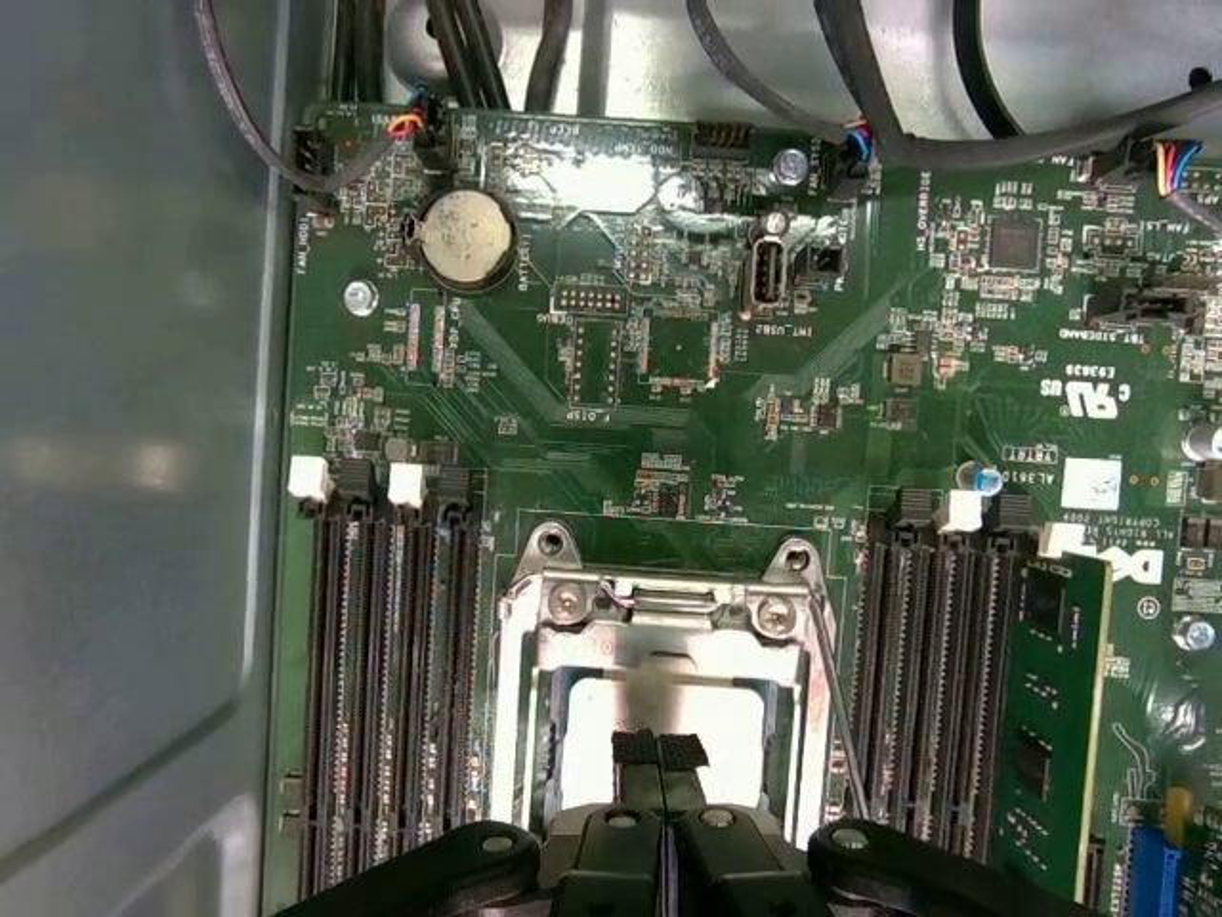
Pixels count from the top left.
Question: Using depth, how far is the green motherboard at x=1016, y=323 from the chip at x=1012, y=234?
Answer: 20 millimetres

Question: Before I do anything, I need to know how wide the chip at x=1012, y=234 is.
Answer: 11 millimetres

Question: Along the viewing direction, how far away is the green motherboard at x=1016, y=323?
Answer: 170 millimetres

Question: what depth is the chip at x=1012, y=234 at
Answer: 169 millimetres

